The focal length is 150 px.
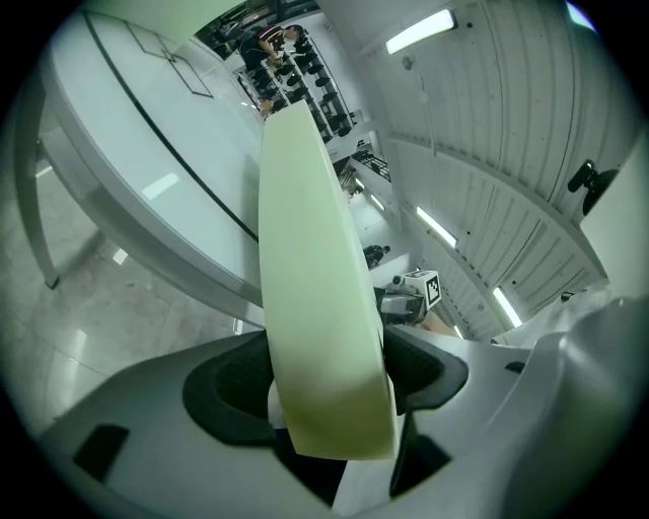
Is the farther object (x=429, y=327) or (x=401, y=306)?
(x=429, y=327)

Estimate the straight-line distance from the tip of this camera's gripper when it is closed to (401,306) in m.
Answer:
0.159

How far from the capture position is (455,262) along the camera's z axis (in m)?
2.720

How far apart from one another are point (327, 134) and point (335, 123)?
0.264 m

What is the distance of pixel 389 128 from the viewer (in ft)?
9.170

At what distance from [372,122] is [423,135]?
1.334 metres

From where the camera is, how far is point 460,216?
224.2 cm

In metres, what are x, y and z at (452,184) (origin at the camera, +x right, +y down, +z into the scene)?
(2.175, -1.219, 2.069)

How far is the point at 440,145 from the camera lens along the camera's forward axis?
6.016 feet

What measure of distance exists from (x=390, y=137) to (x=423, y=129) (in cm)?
100.0

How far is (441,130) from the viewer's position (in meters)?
1.610

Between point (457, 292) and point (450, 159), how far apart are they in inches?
134.14

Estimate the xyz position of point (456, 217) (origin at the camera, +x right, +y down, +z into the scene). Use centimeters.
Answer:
(248.1, -72.5, 236.7)

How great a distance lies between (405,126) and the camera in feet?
7.669

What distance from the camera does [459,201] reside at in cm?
208.8

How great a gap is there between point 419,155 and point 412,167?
20.10 inches

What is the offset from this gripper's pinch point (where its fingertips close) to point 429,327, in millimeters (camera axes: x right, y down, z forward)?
(228, 114, 185)

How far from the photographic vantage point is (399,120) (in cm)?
237.8

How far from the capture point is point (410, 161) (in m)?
2.950

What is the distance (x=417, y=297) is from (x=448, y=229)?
3.625 meters

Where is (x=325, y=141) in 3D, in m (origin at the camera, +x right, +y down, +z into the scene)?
(-0.034, -2.136, 2.480)
